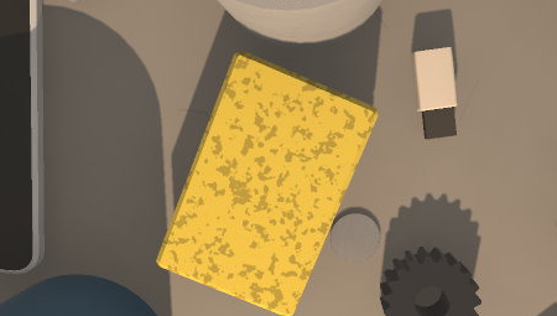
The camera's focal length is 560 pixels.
**Question:** Depth reading at the coin at pixel column 355, row 237 (centimeters)?
**Answer:** 25.2 cm.

**Question:** At what distance from the camera does the plug at pixel column 435, row 91 appear (centimeters)?
**Answer:** 23.4 cm.

**Question:** Please report the distance between the lens and the sponge at pixel column 265, row 184. (in centimeters)
**Answer:** 22.4 cm.

